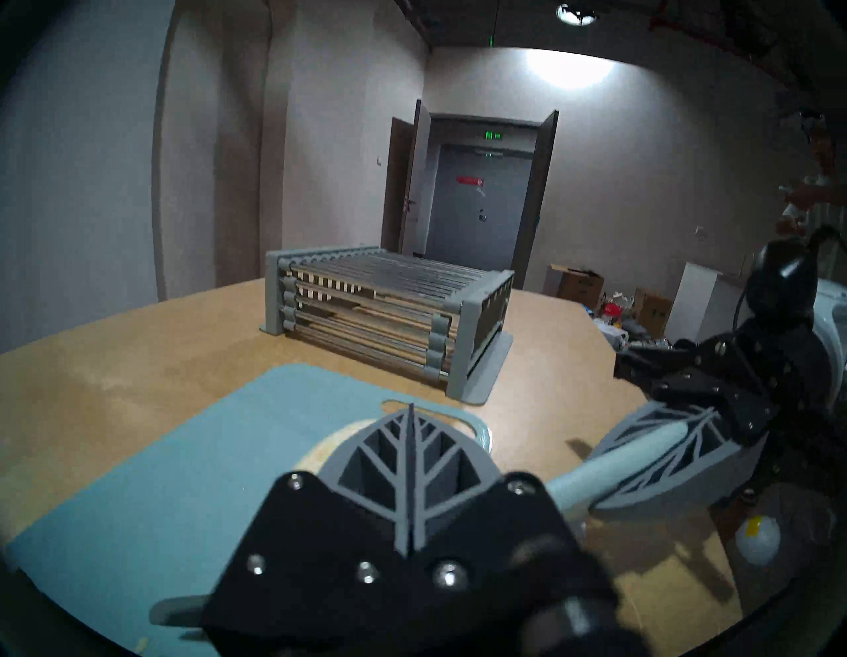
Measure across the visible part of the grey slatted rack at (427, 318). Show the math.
True size ≈ 31.2 cm
Opposite edges: (266, 296), (512, 340)
Size in pixels = √((512 - 266)² + (340 - 296)²) = 250 px
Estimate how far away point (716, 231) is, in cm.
313.1
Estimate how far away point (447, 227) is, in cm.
575.1
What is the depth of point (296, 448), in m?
0.195
